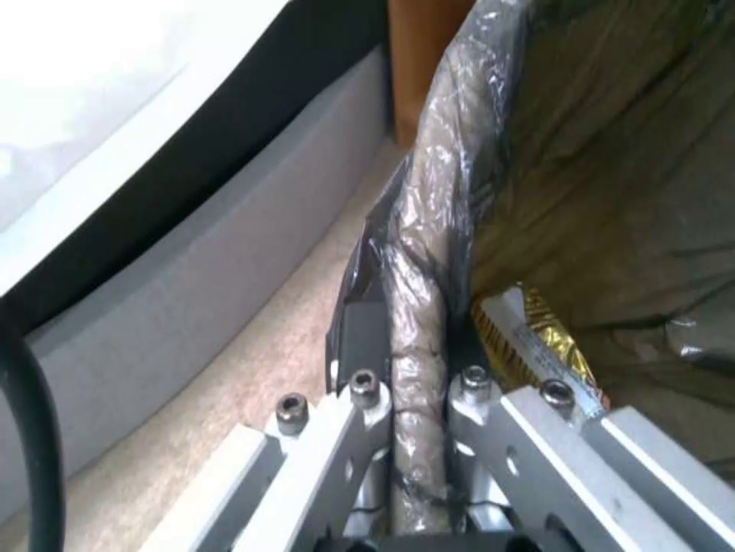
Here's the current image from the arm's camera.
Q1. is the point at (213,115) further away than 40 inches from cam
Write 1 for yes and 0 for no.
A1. 0

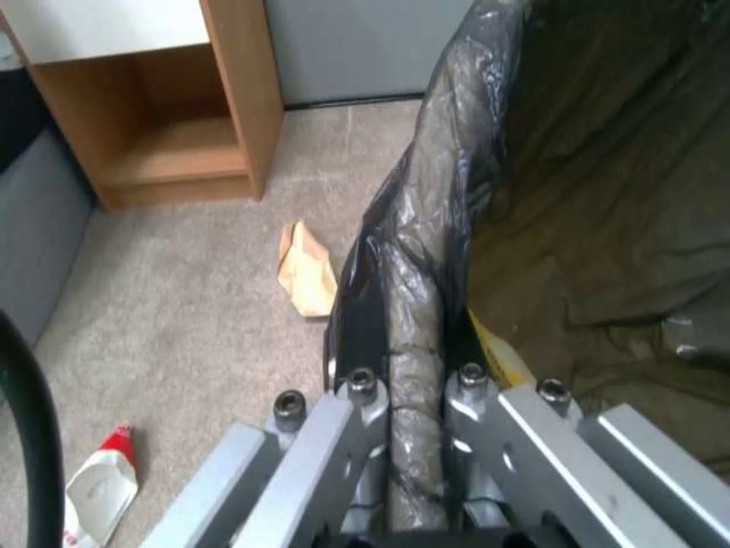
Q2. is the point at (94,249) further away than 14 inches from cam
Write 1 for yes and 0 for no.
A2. 1

